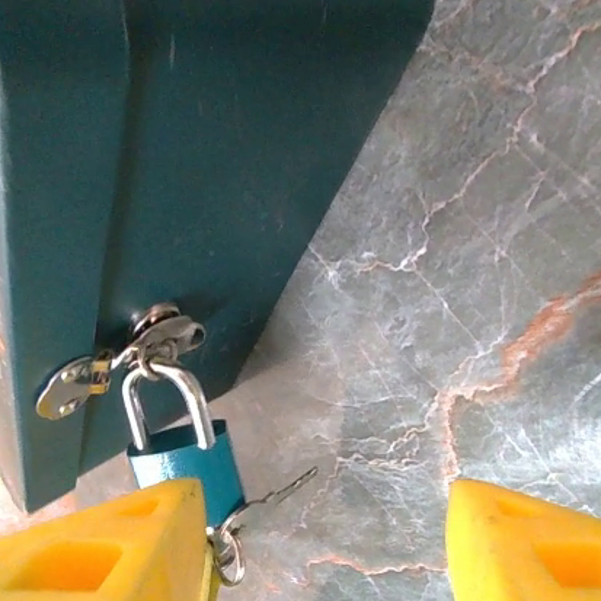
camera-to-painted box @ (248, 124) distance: 90 mm
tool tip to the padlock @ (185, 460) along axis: 36 mm
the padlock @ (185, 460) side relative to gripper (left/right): left
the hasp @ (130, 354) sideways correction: left 43 mm
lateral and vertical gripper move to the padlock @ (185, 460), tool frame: left 34 mm / down 23 mm
